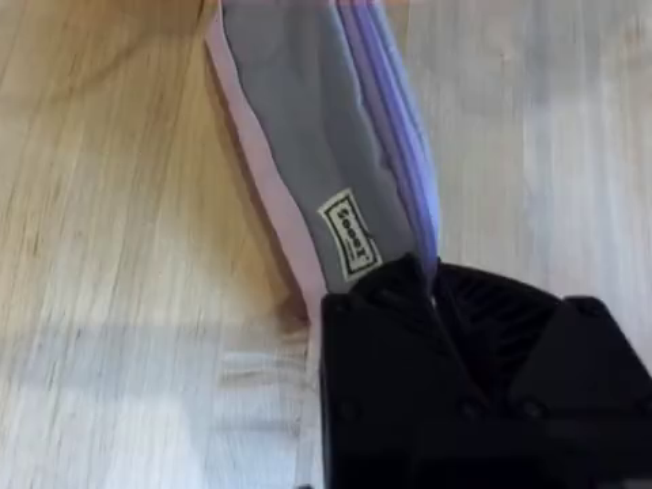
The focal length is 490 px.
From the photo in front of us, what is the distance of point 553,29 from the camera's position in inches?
15.31

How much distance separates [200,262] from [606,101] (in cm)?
32.8

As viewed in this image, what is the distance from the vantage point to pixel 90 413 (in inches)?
9.36

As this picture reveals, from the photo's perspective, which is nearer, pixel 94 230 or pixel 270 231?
pixel 94 230

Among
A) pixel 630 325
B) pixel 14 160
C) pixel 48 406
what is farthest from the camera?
pixel 630 325

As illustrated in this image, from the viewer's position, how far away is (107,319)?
25.1 centimetres

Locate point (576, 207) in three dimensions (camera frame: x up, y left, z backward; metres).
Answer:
(0.026, -0.175, -0.352)

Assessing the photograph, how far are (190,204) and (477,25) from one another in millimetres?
251

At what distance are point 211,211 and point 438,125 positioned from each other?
0.164 m

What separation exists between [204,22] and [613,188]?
306 mm

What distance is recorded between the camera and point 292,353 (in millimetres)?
273

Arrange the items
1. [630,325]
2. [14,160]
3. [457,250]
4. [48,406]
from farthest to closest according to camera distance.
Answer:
[630,325]
[457,250]
[14,160]
[48,406]

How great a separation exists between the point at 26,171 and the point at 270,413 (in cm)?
18.2

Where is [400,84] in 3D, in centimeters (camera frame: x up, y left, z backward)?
(6.2, -2.9, -19.3)

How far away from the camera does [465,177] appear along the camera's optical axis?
0.333 m

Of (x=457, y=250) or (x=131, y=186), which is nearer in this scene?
(x=131, y=186)

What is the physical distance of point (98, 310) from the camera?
0.250 metres

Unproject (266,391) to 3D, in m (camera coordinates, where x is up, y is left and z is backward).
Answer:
(-0.079, 0.032, -0.264)

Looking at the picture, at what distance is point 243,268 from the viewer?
27.6cm

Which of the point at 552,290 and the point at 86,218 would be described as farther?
the point at 552,290

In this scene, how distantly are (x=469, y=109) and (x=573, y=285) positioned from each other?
0.139 meters

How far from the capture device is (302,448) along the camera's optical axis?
0.262m

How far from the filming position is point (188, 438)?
9.75 inches
